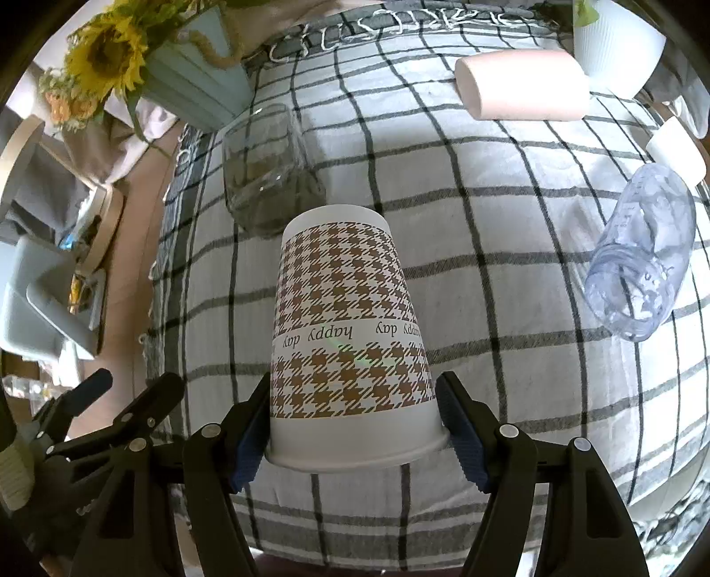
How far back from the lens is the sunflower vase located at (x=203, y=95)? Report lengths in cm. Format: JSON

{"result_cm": 20.8}

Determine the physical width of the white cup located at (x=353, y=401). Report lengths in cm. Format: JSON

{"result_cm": 5.0}

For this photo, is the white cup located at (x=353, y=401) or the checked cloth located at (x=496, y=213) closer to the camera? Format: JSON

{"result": "white cup"}

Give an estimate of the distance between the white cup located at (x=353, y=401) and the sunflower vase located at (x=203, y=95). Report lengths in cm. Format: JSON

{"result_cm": 35.3}

